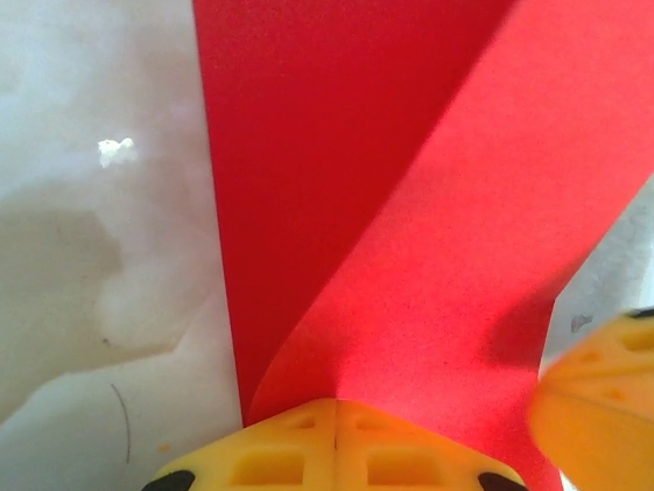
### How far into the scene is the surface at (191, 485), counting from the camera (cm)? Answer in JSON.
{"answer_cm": 6.0}

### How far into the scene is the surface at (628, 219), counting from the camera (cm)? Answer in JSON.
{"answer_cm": 16.0}

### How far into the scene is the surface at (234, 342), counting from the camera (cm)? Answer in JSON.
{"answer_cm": 7.7}

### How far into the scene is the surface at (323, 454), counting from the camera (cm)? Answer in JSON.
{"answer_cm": 6.8}

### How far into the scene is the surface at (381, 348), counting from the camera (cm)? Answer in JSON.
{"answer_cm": 9.6}

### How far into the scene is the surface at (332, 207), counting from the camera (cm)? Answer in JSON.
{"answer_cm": 8.2}

